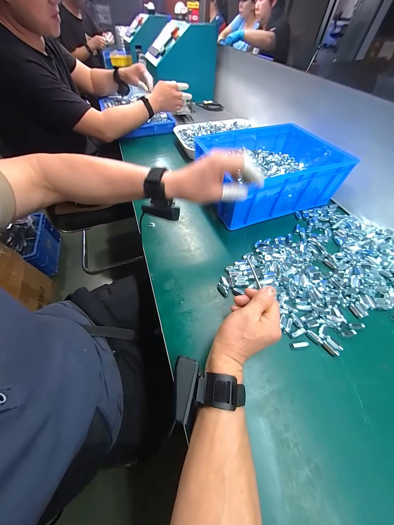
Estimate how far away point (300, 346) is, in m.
0.31
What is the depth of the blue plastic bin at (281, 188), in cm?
51.9
